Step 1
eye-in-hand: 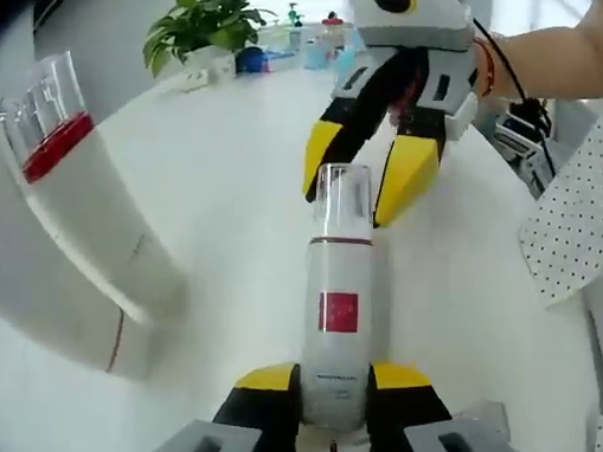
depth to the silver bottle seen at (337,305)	9.7 centimeters.
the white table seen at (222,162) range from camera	26.0 centimeters.
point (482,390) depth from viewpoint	8.5 centimeters.
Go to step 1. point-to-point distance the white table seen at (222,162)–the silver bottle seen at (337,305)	21.7 centimeters.
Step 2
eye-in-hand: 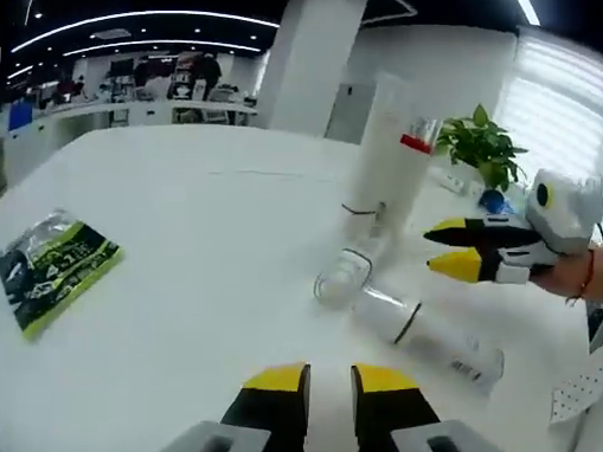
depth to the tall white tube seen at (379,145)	23.8 centimeters.
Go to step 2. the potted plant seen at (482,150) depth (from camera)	70.4 centimeters.
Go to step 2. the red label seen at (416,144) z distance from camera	24.5 centimeters.
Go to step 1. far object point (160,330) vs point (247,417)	Point (160,330).
